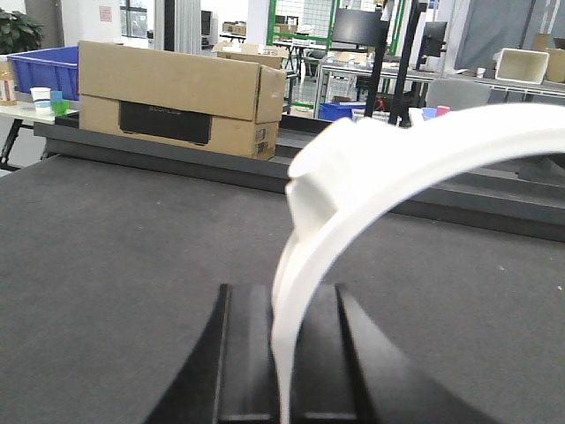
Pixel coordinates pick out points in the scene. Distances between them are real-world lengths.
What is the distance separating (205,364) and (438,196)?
939 mm

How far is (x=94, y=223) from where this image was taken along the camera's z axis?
827mm

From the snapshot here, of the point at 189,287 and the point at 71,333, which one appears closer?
the point at 71,333

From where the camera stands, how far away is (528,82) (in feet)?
11.22

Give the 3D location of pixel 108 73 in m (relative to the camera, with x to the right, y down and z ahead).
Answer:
(-0.421, -0.299, 1.060)

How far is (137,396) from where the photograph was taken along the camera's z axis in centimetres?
47.6

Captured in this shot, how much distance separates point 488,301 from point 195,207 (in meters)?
0.58

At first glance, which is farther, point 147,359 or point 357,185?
point 147,359

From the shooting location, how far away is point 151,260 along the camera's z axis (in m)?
0.73

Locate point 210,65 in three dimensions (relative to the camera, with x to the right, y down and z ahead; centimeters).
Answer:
(-16.5, -30.3, 100.4)

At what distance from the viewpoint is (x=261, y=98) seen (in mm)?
1035

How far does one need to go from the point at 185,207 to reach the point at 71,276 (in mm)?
304

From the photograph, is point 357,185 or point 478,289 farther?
point 478,289

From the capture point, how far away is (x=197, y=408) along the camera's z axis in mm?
71

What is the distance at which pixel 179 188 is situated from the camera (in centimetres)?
101.1

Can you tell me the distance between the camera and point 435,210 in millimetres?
969

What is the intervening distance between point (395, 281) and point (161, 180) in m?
0.60
